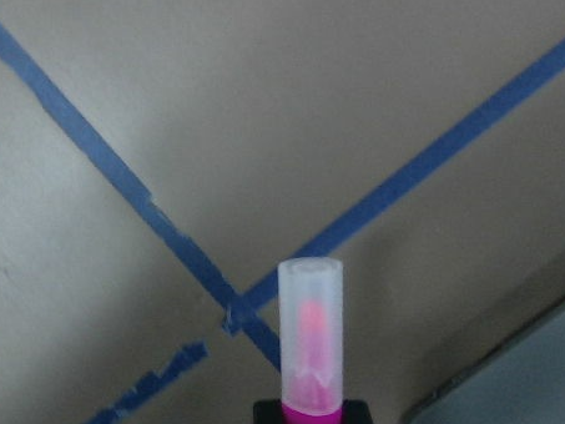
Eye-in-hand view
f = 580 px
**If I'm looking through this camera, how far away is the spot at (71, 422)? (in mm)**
~240 mm

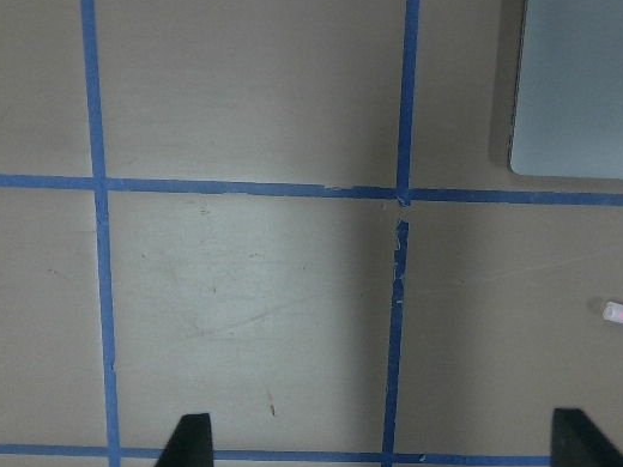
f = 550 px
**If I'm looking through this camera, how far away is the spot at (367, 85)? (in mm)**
~426 mm

